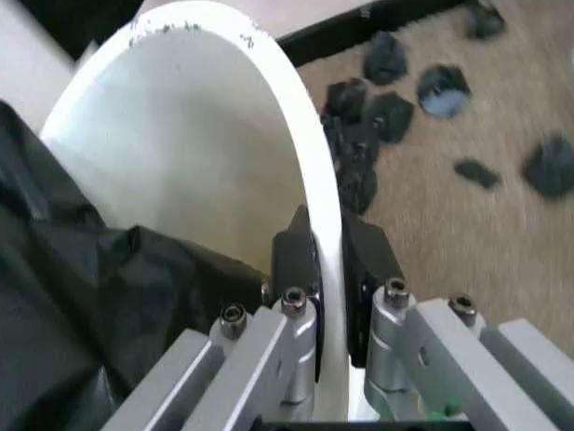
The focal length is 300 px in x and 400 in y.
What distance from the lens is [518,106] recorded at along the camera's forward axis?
391 millimetres

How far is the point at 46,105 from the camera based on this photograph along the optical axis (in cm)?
49.2

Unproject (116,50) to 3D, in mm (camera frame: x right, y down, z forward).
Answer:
(-98, -71, 172)

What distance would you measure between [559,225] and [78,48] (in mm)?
543

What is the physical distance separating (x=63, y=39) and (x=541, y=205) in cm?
53.7

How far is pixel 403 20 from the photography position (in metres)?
0.452

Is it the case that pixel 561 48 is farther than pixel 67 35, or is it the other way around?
pixel 561 48

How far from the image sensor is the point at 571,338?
1.055 feet

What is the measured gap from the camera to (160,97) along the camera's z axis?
0.631ft

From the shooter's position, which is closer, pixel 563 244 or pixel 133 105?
pixel 133 105

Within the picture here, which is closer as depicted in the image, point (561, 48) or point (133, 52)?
point (133, 52)

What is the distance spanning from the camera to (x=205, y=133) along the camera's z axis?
8.27 inches

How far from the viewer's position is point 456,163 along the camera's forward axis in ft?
1.304

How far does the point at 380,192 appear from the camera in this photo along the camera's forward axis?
0.417 m

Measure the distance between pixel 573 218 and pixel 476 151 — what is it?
116 millimetres

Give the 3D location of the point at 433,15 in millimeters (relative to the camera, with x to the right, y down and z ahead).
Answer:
(219, -224, 450)

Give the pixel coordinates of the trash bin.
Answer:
[311,162]

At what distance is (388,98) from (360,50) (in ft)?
0.247
